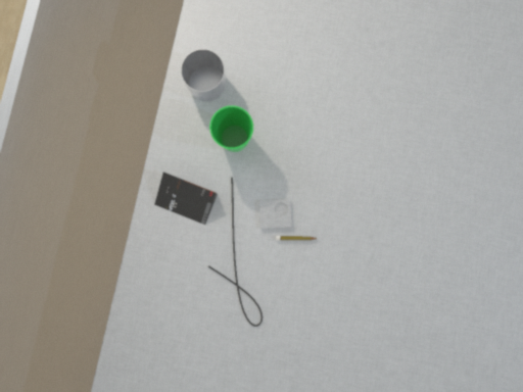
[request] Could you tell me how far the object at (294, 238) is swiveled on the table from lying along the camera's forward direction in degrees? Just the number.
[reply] 88
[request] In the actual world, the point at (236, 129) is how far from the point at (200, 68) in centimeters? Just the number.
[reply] 14.4
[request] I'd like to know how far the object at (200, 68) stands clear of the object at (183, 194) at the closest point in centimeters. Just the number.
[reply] 16.1
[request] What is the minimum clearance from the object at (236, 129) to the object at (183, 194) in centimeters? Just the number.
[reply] 8.4
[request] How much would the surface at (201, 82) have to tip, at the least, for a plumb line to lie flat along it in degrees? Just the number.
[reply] 90
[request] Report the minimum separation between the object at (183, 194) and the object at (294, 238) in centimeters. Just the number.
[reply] 13.9
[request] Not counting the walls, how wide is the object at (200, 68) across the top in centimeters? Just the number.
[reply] 8.0
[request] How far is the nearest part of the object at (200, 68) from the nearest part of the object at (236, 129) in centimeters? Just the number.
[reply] 4.6
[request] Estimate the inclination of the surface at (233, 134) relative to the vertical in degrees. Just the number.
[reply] 90
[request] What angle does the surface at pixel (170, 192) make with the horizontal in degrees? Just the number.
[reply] 31
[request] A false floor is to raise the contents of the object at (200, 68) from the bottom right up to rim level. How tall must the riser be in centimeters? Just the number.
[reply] 8.4
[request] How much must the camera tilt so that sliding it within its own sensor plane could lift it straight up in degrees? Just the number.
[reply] 85
